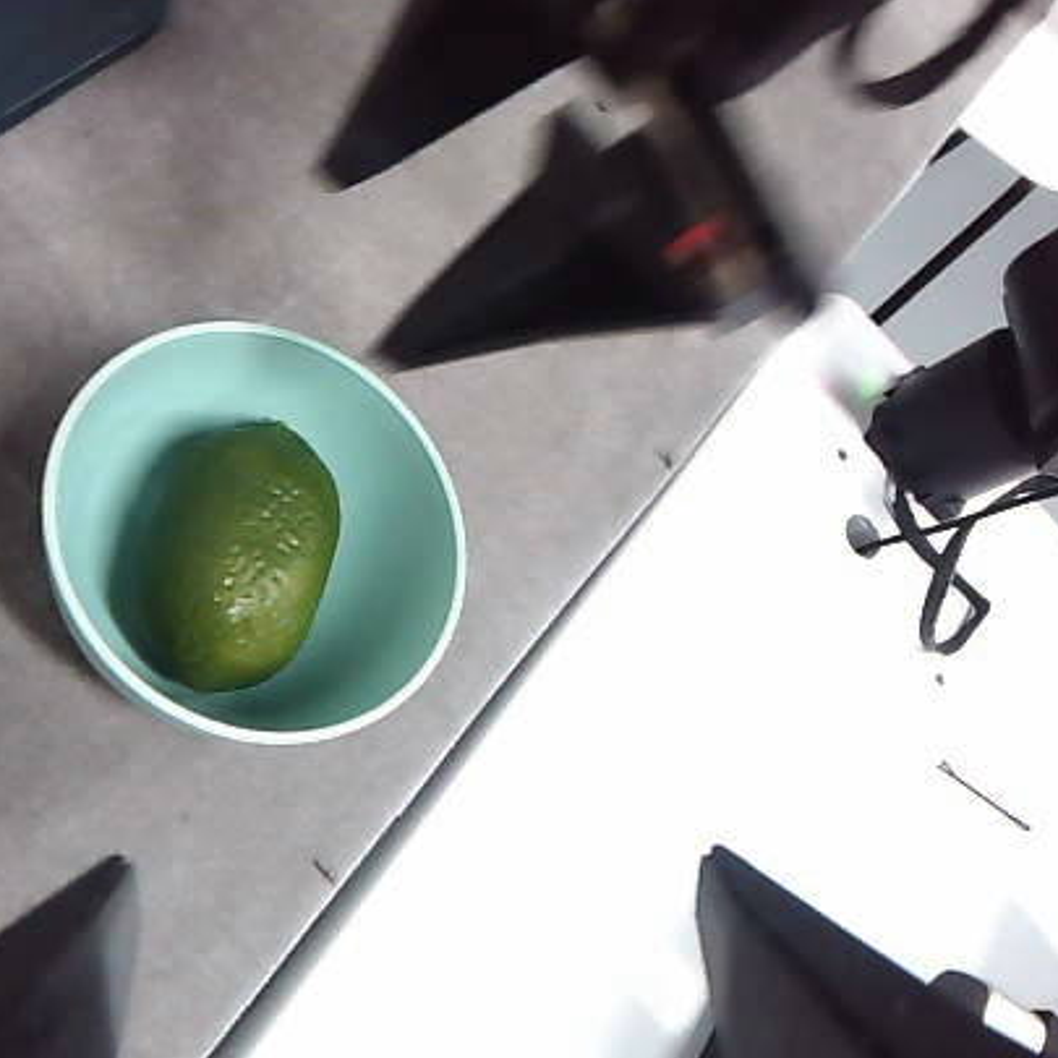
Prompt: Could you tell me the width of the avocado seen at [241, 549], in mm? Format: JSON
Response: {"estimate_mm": 49}

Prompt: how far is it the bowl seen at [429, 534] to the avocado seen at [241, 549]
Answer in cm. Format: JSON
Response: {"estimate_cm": 6}

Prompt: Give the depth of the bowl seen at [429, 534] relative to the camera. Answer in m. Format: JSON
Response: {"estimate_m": 0.36}

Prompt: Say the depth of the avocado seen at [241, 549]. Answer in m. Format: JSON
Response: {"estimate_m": 0.32}

